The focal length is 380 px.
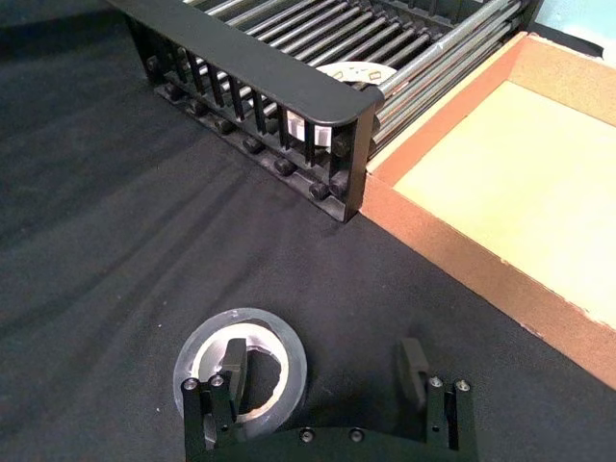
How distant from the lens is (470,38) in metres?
0.247

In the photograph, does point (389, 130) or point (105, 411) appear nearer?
point (105, 411)

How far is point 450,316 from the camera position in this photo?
204 millimetres

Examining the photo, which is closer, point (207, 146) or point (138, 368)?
point (138, 368)

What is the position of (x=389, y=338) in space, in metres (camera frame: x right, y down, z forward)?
(0.041, 0.053, 0.198)

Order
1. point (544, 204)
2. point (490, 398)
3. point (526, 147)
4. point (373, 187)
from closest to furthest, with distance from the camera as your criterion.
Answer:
point (490, 398)
point (373, 187)
point (544, 204)
point (526, 147)

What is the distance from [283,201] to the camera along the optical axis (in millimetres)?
253

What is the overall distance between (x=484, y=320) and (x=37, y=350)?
0.239 m

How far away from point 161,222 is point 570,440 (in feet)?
0.814

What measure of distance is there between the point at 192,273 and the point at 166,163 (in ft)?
0.324

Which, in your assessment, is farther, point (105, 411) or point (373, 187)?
point (373, 187)

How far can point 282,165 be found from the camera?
0.251 m

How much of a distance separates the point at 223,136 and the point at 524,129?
22.7 cm

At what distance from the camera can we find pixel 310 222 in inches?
9.53

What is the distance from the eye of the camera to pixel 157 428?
0.176m

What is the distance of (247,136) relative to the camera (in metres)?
0.282

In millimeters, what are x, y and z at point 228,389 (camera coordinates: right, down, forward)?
(-33, 61, 151)

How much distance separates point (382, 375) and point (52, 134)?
304 mm

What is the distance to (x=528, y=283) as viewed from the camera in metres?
0.178

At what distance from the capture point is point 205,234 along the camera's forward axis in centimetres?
23.9

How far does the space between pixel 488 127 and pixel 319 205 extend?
0.491 ft

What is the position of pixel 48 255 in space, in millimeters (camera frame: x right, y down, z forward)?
(-162, 12, 232)

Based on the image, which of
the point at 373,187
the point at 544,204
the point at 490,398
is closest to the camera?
the point at 490,398
